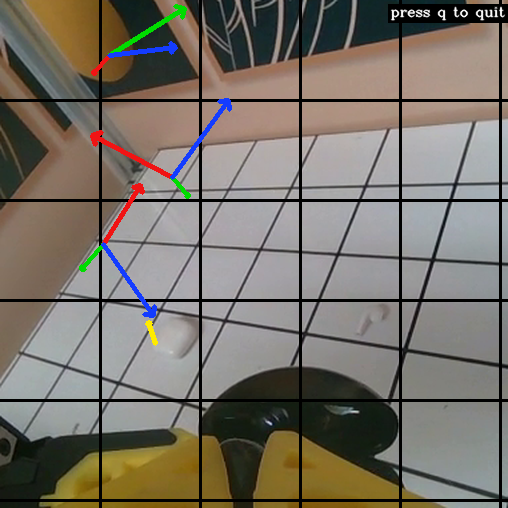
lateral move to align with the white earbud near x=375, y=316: Right 13.1 centimetres.
